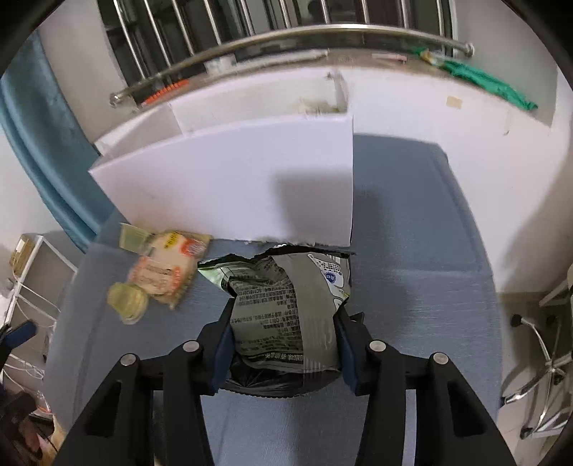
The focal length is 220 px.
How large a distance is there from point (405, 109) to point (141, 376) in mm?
407

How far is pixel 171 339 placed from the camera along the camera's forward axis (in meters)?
0.166

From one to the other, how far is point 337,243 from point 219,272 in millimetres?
113

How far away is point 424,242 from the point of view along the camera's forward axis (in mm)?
176

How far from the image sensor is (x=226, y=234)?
21.2 cm

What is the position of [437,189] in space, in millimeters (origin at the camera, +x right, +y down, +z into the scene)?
(186, -69, 211)

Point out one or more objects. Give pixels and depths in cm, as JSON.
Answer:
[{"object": "grey snack bag", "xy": [286, 305], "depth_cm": 9.2}]

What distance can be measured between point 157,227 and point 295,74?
264 millimetres

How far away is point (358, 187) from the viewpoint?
232mm

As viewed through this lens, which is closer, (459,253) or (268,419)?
(268,419)

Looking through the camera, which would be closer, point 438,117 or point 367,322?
point 367,322

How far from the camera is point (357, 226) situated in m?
0.200

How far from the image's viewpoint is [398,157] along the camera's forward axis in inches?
10.10

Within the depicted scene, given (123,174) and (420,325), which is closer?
(420,325)

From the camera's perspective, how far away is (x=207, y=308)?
7.05 inches

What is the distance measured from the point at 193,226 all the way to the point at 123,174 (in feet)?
0.309

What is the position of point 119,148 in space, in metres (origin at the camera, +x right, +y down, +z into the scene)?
(-0.221, -0.133, 0.216)

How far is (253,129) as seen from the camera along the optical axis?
0.370ft
